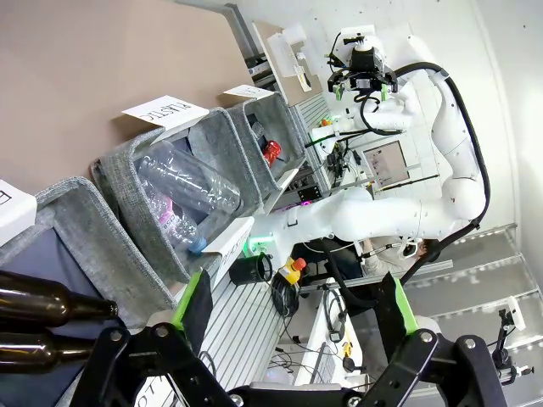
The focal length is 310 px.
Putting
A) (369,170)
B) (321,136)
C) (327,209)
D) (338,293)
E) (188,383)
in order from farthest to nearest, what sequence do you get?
(369,170) > (321,136) > (338,293) > (327,209) > (188,383)

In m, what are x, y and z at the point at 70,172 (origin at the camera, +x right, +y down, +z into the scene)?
(-0.302, -0.068, 0.374)

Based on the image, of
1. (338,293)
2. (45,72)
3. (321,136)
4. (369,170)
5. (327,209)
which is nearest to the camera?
(45,72)

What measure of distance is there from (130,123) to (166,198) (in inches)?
6.21

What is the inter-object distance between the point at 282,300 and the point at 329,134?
4.180ft

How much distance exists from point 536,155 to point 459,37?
4.487 ft

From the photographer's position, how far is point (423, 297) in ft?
9.972

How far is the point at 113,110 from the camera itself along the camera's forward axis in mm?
468

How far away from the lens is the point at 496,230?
3.182 m

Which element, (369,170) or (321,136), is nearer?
(321,136)

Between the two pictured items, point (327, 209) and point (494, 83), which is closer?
point (327, 209)

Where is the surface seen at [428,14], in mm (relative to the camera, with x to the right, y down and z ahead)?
(1459, -1976, 2237)

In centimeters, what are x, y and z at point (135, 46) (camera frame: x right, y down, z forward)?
(-30.0, -36.4, 52.5)

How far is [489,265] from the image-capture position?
293.7cm

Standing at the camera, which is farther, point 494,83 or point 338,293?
point 494,83

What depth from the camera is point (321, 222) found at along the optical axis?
880 millimetres

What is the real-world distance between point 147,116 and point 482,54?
128.21 inches

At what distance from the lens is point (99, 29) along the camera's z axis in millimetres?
438

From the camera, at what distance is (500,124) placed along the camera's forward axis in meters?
2.556

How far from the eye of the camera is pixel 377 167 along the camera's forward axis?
102.08 inches

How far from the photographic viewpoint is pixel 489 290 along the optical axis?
2.686 metres

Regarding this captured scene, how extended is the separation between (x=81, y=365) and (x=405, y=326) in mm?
386

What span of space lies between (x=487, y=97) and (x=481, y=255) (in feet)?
6.008
